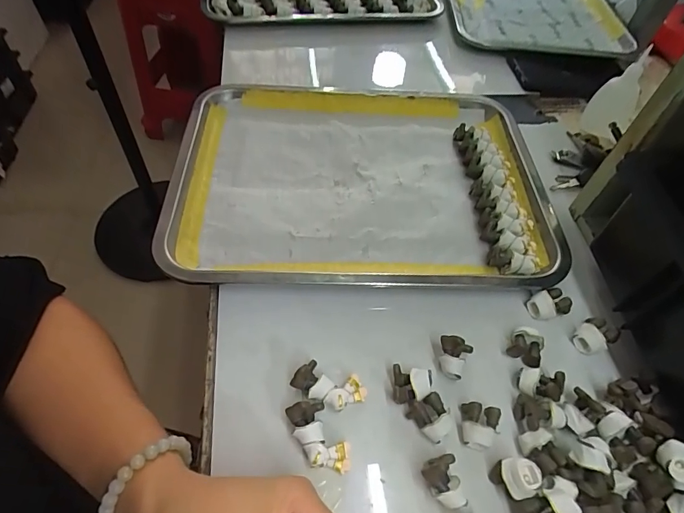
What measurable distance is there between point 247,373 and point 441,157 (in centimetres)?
29.5

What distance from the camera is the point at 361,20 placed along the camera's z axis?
606 mm

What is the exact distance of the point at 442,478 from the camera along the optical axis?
0.249 metres

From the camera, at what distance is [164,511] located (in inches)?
8.06

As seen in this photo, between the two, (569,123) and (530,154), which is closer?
(530,154)

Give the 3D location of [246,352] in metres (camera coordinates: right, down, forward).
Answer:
(-0.071, 0.072, 0.311)

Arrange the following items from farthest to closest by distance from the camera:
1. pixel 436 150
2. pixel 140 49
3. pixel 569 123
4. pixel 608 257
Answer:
pixel 140 49, pixel 569 123, pixel 436 150, pixel 608 257

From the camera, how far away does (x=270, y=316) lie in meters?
0.325

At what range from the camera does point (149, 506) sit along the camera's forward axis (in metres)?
0.207

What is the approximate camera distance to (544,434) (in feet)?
0.886

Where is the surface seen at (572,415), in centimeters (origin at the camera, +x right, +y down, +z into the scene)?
(15.6, 10.8, 28.2)

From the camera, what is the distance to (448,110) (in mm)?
489

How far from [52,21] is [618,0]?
2595mm

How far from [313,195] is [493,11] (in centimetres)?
51.5

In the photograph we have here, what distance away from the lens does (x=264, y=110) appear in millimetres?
474

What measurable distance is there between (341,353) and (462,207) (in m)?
0.187

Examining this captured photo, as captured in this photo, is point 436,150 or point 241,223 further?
point 436,150

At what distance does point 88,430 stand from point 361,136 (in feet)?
1.151

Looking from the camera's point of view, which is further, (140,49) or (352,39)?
(140,49)

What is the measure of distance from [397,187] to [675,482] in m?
0.294

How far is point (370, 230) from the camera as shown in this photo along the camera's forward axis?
370mm

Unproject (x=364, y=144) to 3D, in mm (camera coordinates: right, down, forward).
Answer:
(24, -121, 445)

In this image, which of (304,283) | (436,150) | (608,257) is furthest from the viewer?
(436,150)
